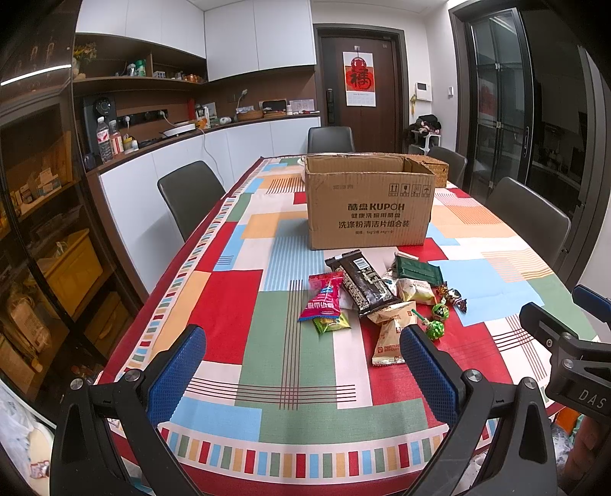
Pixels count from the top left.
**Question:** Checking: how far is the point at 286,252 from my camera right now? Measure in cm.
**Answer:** I'd estimate 44.7 cm.

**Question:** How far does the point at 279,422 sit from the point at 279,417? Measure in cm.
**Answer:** Close to 0.5 cm.

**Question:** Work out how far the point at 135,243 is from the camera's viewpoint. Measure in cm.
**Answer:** The camera is 88.6 cm from the point at 135,243.

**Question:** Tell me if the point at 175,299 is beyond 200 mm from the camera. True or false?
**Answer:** true

